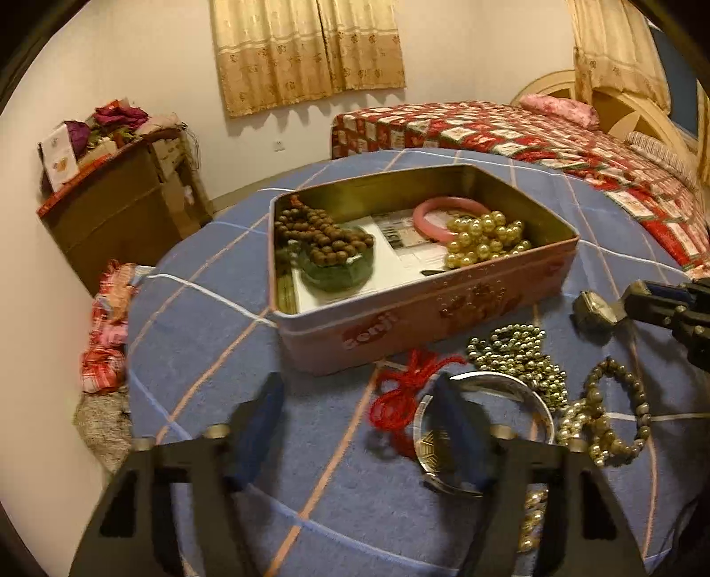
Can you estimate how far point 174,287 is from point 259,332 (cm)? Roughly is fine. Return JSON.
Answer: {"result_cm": 11}
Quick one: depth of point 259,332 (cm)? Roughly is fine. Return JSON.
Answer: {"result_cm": 17}
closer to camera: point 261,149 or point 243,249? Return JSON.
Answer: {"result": "point 243,249"}
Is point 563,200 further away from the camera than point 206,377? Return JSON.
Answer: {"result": true}
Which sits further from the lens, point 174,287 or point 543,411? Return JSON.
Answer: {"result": "point 174,287"}
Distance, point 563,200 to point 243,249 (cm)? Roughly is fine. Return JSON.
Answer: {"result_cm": 38}
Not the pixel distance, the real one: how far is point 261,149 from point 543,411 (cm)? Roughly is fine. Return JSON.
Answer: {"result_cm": 231}
